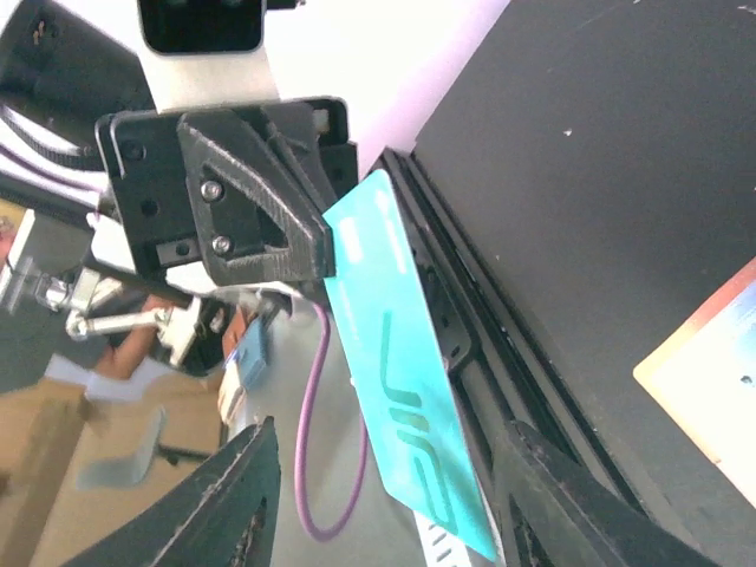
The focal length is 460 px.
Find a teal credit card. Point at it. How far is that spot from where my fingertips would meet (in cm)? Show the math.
Where the fingertips would meet: pixel (386, 445), depth ≈ 9.6 cm
Teal credit card: pixel (382, 315), depth ≈ 11.4 cm
Ahead = object depth − fingertip depth = 11.4 − 9.6 = 1.8 cm
Right of the fingertips ≈ -0.1 cm
Down from the fingertips ≈ -2.6 cm
Straight-line distance = √(ahead² + right² + down²) = √(1.8² + (-0.1)² + (-2.6)²) = 3.2 cm
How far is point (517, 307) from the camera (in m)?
0.35
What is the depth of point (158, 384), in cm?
275.6
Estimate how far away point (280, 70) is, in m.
0.60
